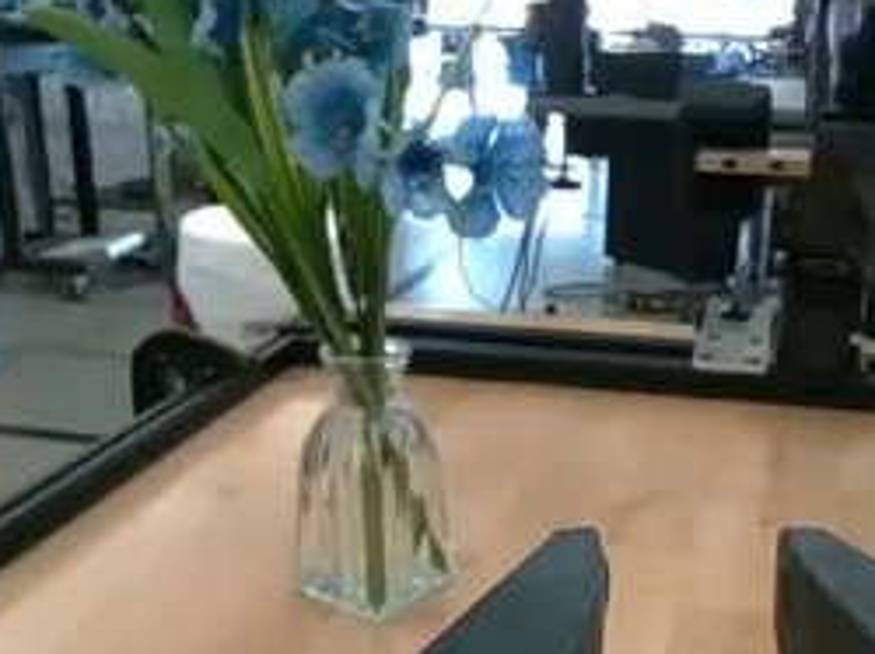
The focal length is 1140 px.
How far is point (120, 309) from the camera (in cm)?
448.3
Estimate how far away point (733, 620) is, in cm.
50.0
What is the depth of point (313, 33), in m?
0.392
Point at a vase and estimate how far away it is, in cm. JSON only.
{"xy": [376, 508], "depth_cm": 49.3}
